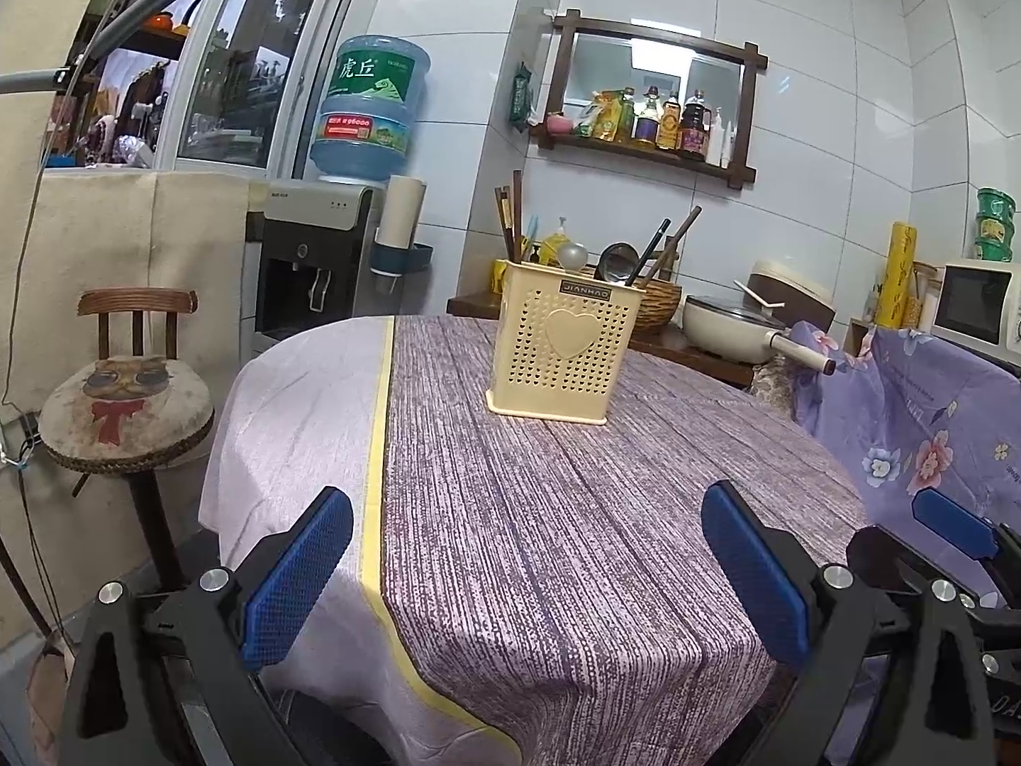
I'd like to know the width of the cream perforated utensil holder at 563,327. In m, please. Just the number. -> 0.133
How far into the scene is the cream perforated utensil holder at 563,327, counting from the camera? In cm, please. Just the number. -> 42.8
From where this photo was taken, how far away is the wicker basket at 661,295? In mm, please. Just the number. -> 1043
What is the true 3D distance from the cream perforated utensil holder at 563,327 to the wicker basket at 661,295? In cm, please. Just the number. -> 69.8
